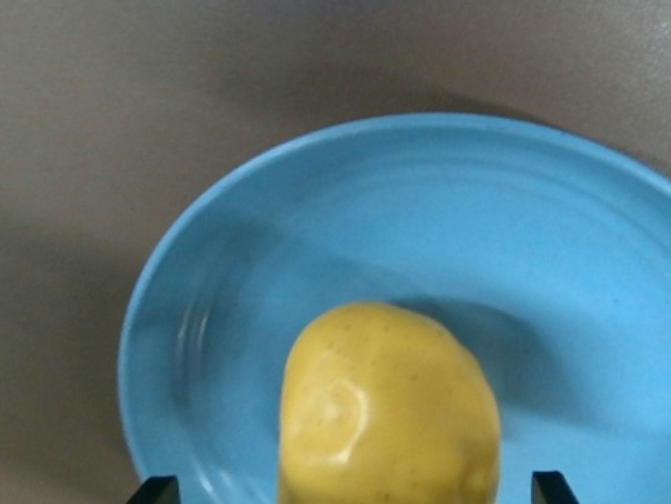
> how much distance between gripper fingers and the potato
1.5 inches.
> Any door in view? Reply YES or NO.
NO.
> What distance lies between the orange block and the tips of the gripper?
Not visible.
